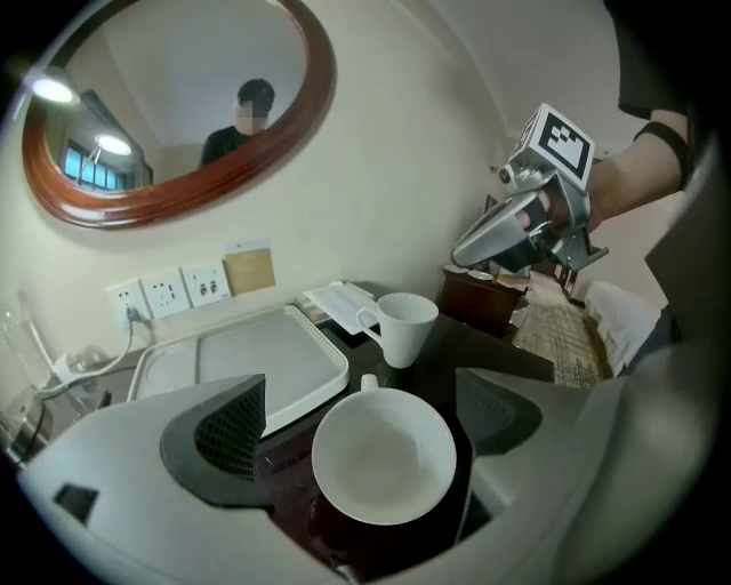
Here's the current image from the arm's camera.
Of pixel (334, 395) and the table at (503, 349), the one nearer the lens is pixel (334, 395).
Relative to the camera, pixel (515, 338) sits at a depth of 1150 mm.
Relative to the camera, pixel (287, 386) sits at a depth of 200 mm.
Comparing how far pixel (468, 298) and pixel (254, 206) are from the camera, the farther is pixel (468, 298).
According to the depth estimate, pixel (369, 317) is 348 mm from the camera.
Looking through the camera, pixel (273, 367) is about 226 mm away.
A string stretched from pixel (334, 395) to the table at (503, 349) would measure 312 mm.
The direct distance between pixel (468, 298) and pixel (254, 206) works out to 1091 mm.
